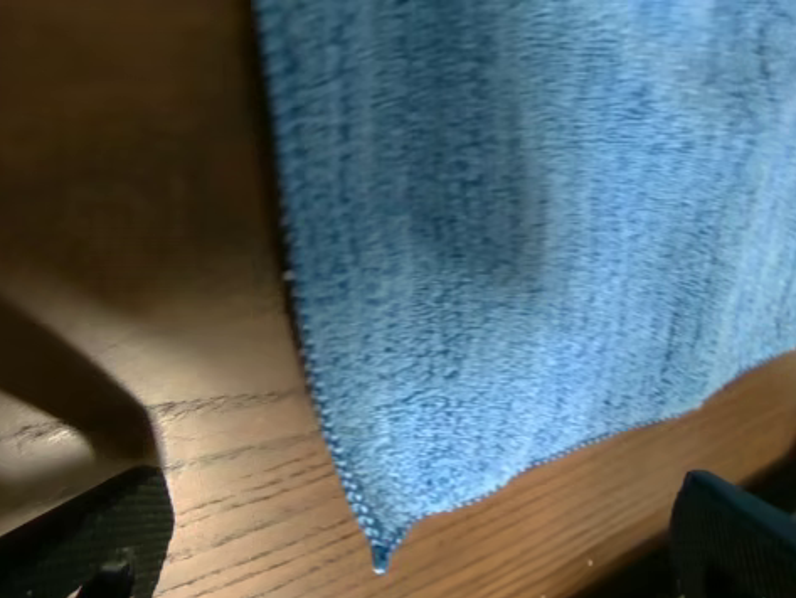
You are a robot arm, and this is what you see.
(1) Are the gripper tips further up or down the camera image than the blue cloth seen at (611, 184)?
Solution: down
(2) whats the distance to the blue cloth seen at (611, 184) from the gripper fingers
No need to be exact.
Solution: roughly 4 in
